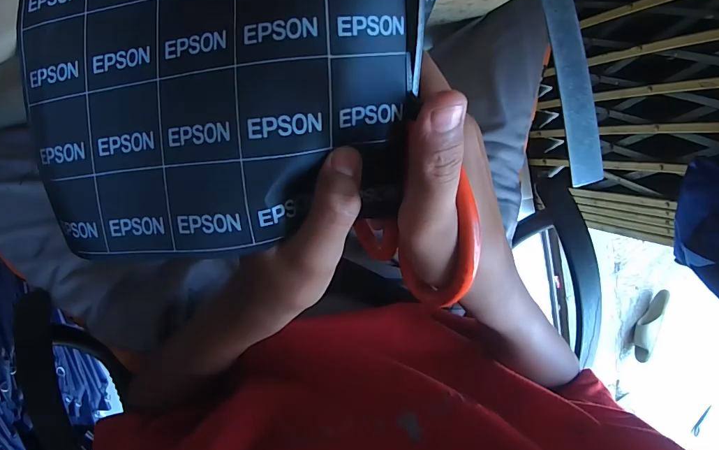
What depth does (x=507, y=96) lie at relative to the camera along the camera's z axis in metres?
0.403

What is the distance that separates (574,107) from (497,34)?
225 mm

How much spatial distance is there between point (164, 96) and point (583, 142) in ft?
0.724

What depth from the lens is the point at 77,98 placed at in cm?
16.8

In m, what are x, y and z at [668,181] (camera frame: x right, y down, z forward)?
(0.534, -0.073, 0.600)

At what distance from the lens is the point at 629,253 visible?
120.3cm

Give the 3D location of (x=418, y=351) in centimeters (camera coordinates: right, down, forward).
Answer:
(4.5, 9.8, 32.1)

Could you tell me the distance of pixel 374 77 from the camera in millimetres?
181

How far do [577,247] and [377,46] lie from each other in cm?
35.6

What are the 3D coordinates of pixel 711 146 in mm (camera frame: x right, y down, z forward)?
(545, -118, 492)

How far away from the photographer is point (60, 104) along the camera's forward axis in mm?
167

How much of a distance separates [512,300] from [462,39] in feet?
0.977

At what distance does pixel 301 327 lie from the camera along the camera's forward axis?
1.133 feet

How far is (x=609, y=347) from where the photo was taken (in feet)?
4.024

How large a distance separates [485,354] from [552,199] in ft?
0.709

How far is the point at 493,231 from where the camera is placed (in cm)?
21.0

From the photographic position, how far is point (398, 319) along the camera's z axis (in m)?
0.341
